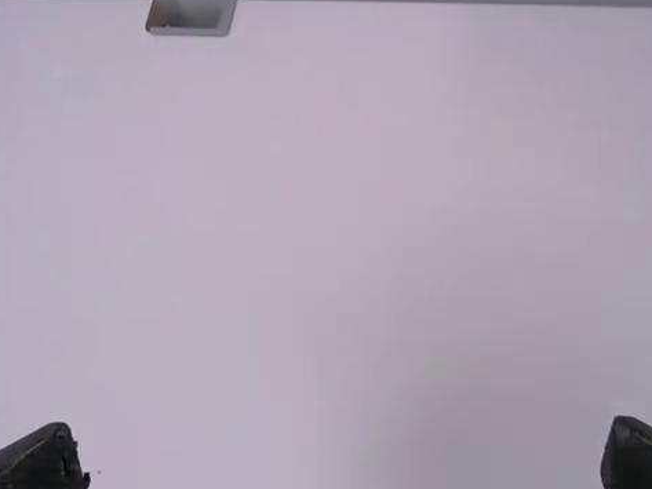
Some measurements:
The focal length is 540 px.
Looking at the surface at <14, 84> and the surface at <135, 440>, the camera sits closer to the surface at <135, 440>.
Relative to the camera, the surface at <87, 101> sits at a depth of 38.2 centimeters.
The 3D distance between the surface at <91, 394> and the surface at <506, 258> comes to 25.2 centimeters.
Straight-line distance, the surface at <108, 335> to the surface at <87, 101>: 16.9 centimeters.
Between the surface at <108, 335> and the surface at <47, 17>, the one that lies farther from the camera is the surface at <47, 17>.
